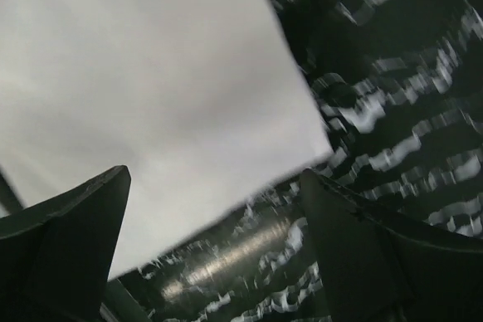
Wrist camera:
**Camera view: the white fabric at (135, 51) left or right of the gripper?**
Aligning the TCP with the white fabric requires a shift to the left.

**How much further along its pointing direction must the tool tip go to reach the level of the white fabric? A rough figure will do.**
In the gripper's forward direction, the gap from the tips to the white fabric measures 118 millimetres.

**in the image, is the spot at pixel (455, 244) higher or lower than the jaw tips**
In the image, the spot at pixel (455, 244) appears lower than the jaw tips.

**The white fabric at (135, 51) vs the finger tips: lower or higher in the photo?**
The white fabric at (135, 51) is higher in the photo.

